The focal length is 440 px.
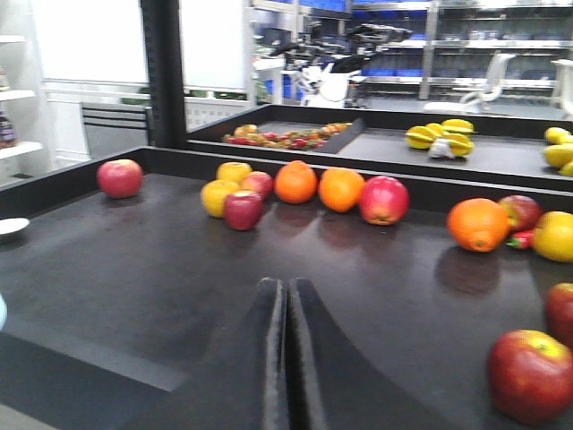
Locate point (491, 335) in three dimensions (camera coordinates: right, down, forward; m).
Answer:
(0.259, 0.167, 0.558)

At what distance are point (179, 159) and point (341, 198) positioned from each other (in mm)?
483

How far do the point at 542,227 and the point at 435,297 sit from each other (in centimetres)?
25.1

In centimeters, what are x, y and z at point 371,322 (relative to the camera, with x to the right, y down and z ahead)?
(11.3, 15.8, 58.4)

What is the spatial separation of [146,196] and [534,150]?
118.4 centimetres

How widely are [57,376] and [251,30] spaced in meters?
1.58

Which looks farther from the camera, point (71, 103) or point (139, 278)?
point (71, 103)

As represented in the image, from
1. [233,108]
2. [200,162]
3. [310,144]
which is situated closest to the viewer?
[200,162]

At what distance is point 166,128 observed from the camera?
121.2 centimetres

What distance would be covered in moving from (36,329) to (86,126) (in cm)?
196.6

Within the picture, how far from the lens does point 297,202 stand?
98.8cm

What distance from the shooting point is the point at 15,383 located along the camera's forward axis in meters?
0.49

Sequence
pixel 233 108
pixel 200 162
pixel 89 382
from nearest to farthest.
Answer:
pixel 89 382
pixel 200 162
pixel 233 108

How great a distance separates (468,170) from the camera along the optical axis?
1.00 meters

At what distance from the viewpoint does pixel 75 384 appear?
0.44 m

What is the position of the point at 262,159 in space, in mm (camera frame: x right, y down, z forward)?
(-54, -104, 1095)

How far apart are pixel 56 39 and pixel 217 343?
214.0cm

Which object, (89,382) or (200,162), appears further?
(200,162)

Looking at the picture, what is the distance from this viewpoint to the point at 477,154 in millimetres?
1369

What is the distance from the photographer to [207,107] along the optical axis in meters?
1.93

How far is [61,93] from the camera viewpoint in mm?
2308

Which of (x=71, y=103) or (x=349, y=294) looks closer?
(x=349, y=294)

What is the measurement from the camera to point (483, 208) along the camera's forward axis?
753 millimetres
